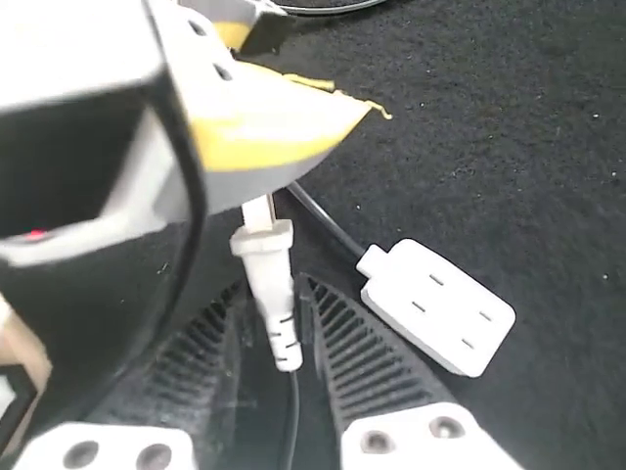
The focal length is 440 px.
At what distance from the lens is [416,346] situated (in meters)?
0.17

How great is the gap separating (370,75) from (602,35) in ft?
0.39

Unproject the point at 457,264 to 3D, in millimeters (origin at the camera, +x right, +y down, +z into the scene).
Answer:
(61, 15, 182)

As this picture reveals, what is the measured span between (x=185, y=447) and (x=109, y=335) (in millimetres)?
115

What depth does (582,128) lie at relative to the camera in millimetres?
201

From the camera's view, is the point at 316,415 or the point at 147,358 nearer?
the point at 147,358

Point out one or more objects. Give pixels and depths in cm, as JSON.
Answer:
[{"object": "white outlet socket", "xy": [440, 309], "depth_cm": 16.0}, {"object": "white two-prong plug", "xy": [279, 327], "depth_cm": 12.6}]

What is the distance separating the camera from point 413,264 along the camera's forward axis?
0.17m

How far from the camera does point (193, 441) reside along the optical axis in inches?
2.90

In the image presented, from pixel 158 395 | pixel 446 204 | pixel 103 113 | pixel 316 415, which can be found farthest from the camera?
pixel 446 204

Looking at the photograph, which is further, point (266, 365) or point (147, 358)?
point (266, 365)

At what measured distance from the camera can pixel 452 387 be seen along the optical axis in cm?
16.9

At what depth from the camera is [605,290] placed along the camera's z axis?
0.18m

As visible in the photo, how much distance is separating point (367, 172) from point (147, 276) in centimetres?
10.1

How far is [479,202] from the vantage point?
0.624 ft

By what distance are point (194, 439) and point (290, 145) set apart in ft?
0.19

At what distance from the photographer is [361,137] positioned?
198 millimetres

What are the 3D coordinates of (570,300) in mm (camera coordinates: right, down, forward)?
(106, 29, 179)
